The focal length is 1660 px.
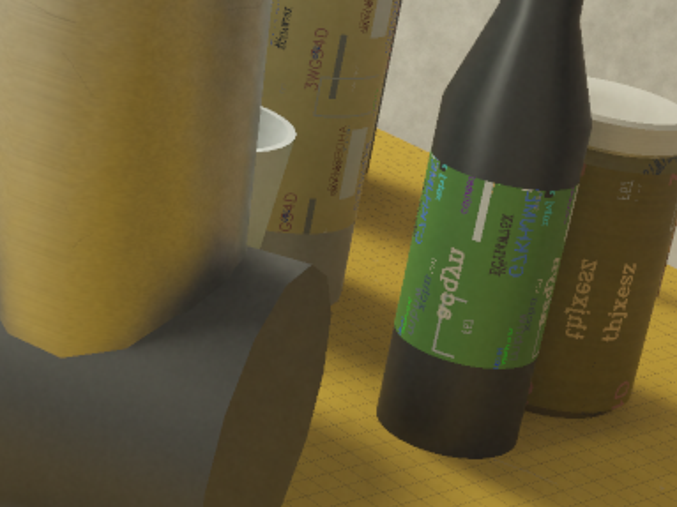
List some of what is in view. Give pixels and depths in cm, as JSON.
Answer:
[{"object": "bottle", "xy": [499, 191], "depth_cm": 62.7}]

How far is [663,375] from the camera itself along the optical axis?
2.587 ft

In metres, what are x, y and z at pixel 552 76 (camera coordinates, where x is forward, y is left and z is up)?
(0.620, -0.080, 0.066)

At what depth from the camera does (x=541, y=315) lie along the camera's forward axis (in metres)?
0.66

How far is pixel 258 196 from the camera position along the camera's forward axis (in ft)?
2.07

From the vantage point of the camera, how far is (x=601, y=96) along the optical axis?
27.87 inches

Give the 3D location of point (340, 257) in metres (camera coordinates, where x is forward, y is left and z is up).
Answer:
(0.786, -0.001, -0.002)

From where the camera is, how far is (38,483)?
35.6 centimetres

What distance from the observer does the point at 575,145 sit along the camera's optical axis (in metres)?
0.63

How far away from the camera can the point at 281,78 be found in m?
0.73

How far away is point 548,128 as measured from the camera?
620 millimetres
